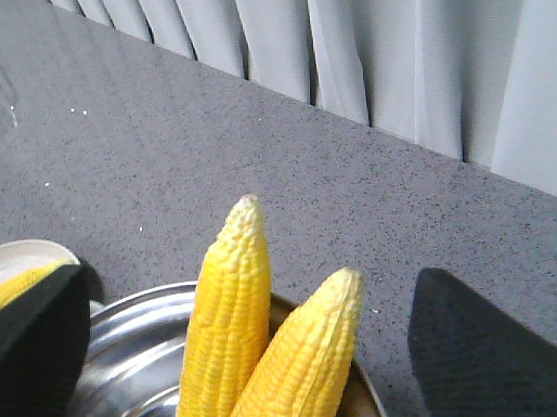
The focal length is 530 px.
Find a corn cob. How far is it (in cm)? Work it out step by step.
Location: (229, 322)
Edge pixels: (191, 319), (266, 329)
Apparent size = sqrt((266 - 191)**2 + (329 - 319)**2) = 76 px
Actual size ~ 4.1 cm
Depth = focal length * actual size / apparent size = 530 * 4.1 / 76 = 28.6 cm
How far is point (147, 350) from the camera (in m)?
0.35
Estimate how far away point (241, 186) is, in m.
0.61
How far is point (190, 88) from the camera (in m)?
0.79
